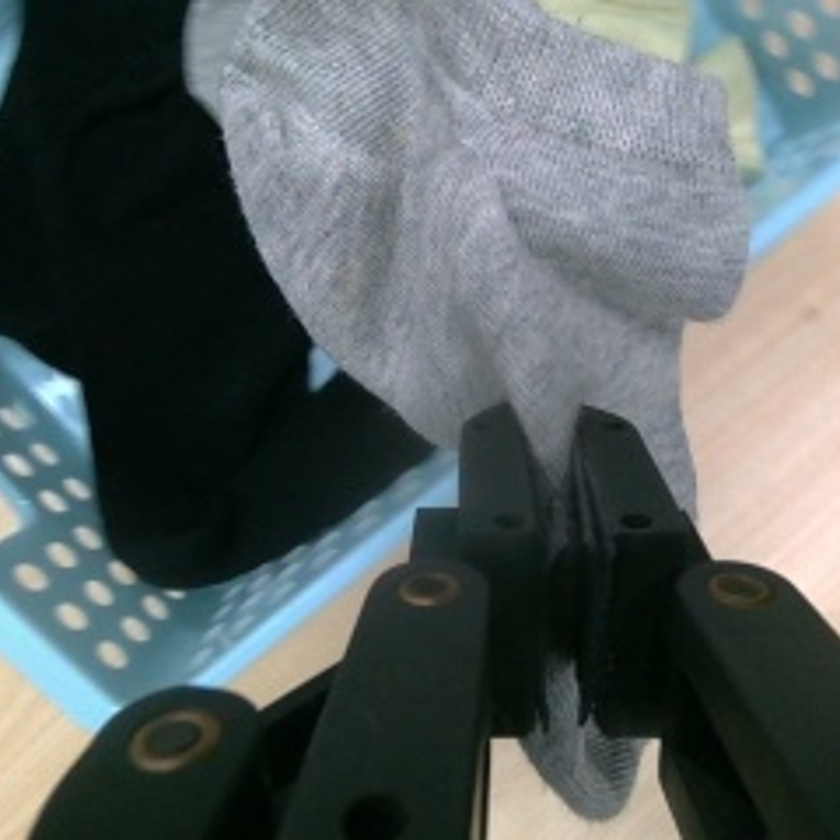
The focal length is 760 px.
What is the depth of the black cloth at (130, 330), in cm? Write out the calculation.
Physical size ≈ 16.9 cm
Opposite edges: (3, 95), (256, 563)
Apparent size = √((256 - 3)² + (563 - 95)²) = 532 px
Depth = focal length · physical size / apparent size = 760 · 16.9 / 532 = 24.1 cm
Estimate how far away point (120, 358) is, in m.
0.249
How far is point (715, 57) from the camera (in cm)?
25.8
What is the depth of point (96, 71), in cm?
23.9
